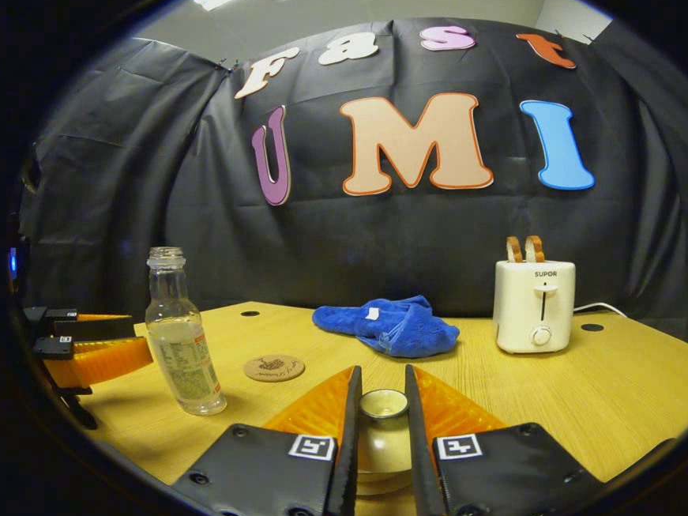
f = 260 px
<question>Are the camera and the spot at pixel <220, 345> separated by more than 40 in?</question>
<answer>no</answer>
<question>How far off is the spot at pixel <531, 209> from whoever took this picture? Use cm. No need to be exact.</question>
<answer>Depth: 48 cm.</answer>
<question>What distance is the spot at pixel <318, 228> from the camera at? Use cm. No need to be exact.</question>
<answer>Looks like 70 cm.</answer>
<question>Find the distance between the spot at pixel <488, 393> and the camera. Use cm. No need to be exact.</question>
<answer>Roughly 24 cm from the viewpoint.</answer>
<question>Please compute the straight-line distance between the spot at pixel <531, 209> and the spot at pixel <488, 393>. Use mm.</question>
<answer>About 499 mm, straight-line.</answer>
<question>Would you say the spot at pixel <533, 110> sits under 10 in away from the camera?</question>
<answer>no</answer>
